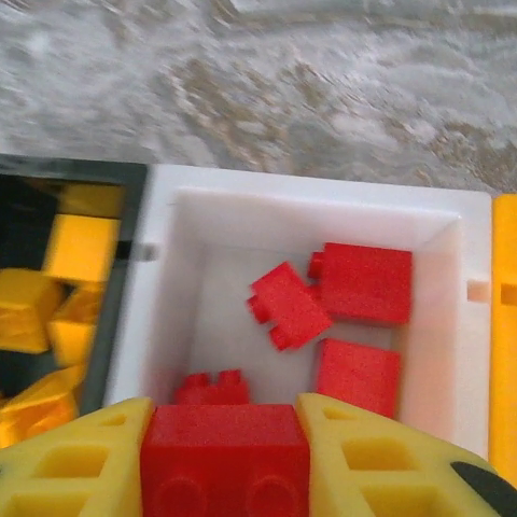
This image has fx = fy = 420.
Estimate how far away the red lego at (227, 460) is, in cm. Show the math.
True size ≈ 2.7 cm
Endpoints: (140, 460), (308, 460)
Apparent size = 308 − 140 = 168 px
Depth = focal length × true size ÷ apparent size = 420 × 2.7 ÷ 168 = 6.8 cm
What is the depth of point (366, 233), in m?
0.170
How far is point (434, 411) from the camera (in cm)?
14.7
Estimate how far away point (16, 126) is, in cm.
26.7
